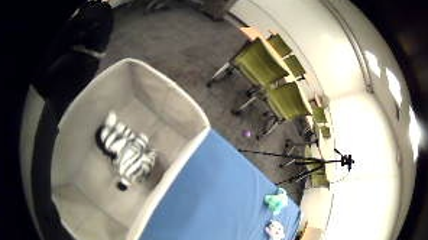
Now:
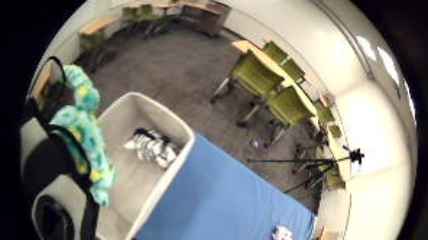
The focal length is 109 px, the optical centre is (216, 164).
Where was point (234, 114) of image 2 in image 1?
[230, 102]
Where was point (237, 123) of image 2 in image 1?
[232, 111]
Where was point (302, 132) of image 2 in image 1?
[293, 128]
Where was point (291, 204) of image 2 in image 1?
[284, 199]
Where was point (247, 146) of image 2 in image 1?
[240, 136]
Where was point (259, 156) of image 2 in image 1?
[250, 147]
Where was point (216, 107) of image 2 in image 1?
[211, 92]
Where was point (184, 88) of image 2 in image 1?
[179, 69]
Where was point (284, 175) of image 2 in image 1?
[271, 169]
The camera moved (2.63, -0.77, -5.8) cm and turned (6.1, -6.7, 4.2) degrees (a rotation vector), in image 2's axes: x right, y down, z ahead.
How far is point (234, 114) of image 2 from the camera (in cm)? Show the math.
Same point in image 1: (230, 102)
Lens distortion: too large to triangulate
Estimated depth ≈ 136.6 cm
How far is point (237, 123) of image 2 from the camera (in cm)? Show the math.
Same point in image 1: (232, 111)
Lens distortion: small
Corrected for the turn = (232, 111) rotated by (-6.1, 6.7, -4.2) degrees = (241, 122)
Disparity in x = 241 - 237 = 4 px, too small to triangulate
Estimated depth ≈ 133.7 cm
